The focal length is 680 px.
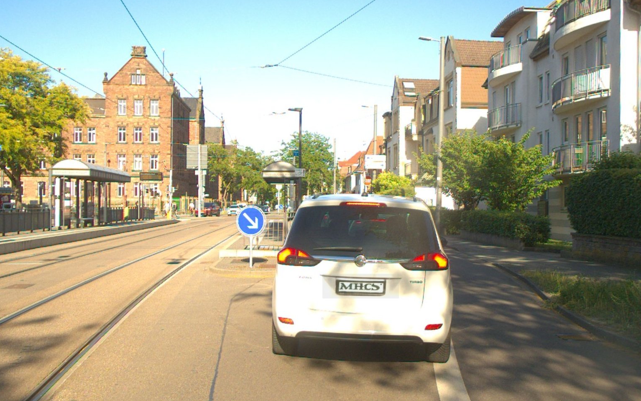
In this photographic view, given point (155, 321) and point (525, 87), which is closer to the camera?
point (155, 321)

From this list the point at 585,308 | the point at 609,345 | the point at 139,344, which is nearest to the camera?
the point at 139,344

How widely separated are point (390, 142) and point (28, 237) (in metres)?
51.6

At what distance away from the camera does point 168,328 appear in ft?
27.9

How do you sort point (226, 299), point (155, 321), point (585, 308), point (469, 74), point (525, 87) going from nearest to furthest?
point (155, 321) → point (585, 308) → point (226, 299) → point (525, 87) → point (469, 74)

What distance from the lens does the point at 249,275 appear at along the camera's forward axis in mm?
14541

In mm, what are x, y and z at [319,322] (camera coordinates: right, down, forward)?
(-7, 1072, 6201)

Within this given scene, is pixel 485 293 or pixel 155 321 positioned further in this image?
pixel 485 293

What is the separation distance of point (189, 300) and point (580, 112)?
2229 cm

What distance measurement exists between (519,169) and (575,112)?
348 cm

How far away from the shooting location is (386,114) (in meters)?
75.4

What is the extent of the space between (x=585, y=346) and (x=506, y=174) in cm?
2093

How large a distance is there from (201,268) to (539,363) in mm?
10217

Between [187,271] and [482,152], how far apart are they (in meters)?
19.0

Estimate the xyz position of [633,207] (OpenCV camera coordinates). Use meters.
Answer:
(7.34, 0.16, 15.71)

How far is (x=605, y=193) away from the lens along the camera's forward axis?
669 inches

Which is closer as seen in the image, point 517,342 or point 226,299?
point 517,342

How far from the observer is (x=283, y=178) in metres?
32.9

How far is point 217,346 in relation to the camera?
729 cm

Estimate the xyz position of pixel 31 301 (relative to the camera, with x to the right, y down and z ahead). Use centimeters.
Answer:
(-460, 154, 1084)

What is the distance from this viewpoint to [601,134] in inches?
1050

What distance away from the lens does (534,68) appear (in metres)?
34.4

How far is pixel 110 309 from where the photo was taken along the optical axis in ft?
32.4
